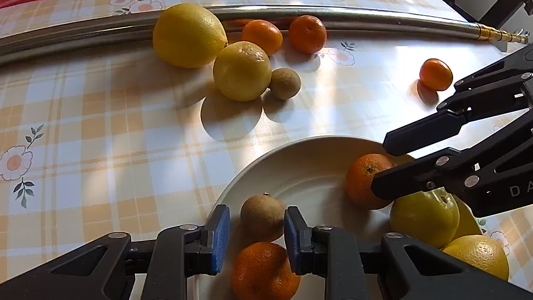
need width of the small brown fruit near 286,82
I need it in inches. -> 1.0 in
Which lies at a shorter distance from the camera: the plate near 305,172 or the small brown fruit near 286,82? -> the plate
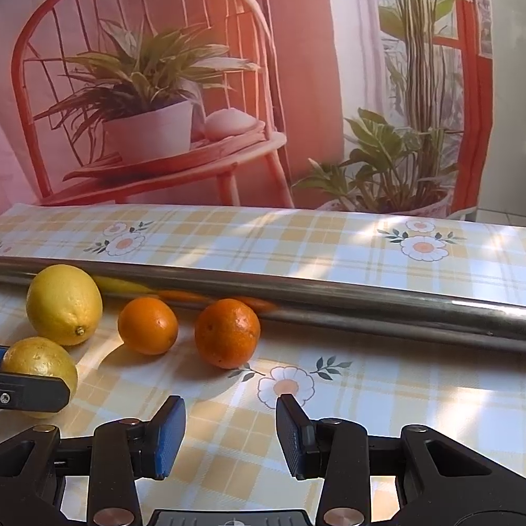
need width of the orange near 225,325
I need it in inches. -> 1.4 in
